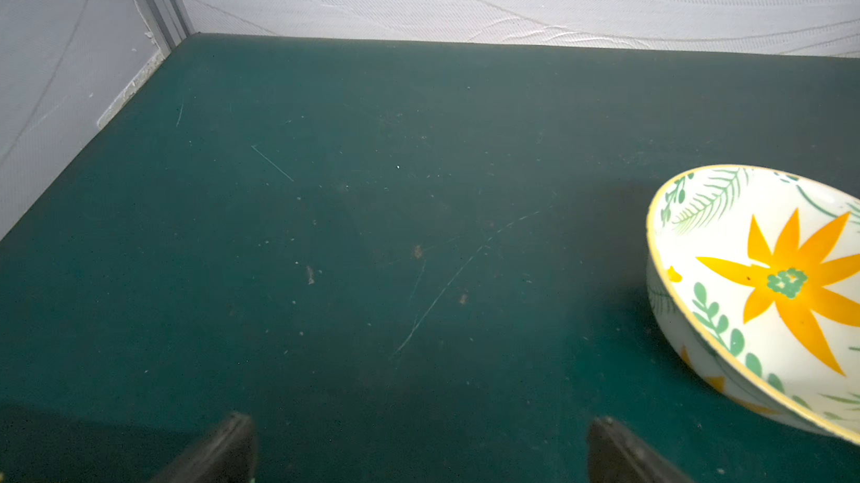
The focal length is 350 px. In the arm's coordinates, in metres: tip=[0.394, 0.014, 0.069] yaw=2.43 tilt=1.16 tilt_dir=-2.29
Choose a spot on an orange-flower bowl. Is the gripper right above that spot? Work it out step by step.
Orange-flower bowl: at (786, 273)
Where the gripper would land: (419, 474)
Gap right in the image ≈ 0.186 m
Gap up in the image ≈ 0.080 m
Image right, in the arm's axes = (cos(yaw), sin(yaw)) = (cos(2.43), sin(2.43)) = (-0.757, 0.653)
Image up, in the arm's axes = (-sin(yaw), cos(yaw)) = (-0.653, -0.757)
Move = gap right × image right + gap up × image up = 0.186 × (-0.757, 0.653) + 0.080 × (-0.653, -0.757) = (-0.193, 0.061) m
New position = tip + move = (0.394, 0.014) + (-0.193, 0.061) = (0.201, 0.075) m
Length of the move = √((-0.193)² + 0.061²) = 0.202 m
Lined up (within 0.02 m)? 0.202 ≥ 0.02, so no
